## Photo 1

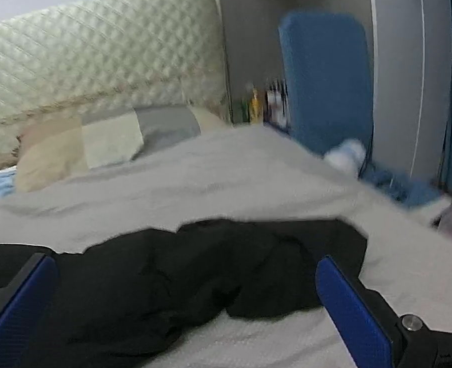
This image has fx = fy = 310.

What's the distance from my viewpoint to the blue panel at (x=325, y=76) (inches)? 32.9
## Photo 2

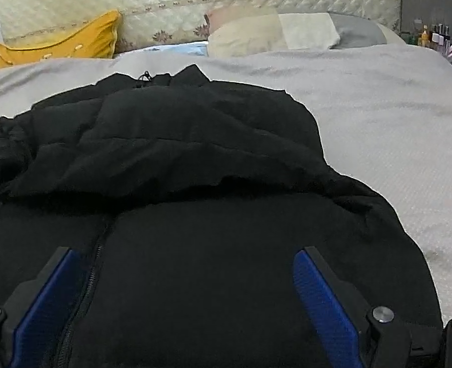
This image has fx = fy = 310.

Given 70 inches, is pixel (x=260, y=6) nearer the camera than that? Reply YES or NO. YES
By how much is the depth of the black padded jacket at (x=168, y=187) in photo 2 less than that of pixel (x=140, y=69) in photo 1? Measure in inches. 27.9
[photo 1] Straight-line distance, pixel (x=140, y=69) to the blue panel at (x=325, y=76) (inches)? 24.7
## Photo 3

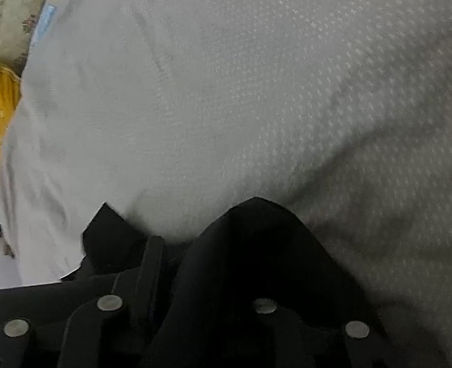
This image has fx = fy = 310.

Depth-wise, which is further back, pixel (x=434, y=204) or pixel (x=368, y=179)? pixel (x=368, y=179)
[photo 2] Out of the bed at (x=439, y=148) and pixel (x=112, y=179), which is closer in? pixel (x=112, y=179)
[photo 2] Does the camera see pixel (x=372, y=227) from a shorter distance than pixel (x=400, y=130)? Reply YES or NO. YES
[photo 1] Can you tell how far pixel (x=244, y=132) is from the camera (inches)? 31.9
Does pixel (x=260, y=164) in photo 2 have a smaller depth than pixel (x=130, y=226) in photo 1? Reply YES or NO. YES
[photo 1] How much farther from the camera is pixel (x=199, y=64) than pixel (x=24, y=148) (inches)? 9.5
